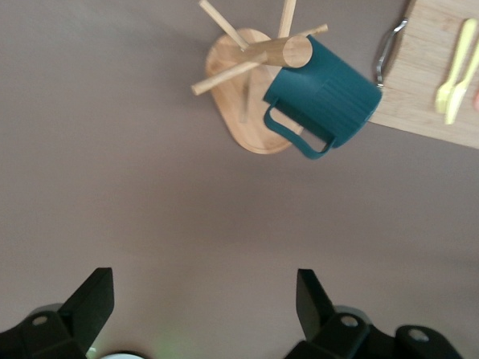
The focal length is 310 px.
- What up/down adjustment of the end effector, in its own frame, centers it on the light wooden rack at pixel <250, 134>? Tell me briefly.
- It's 0.090 m up.
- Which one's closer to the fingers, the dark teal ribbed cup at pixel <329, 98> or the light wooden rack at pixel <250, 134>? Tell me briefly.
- Nearer: the dark teal ribbed cup
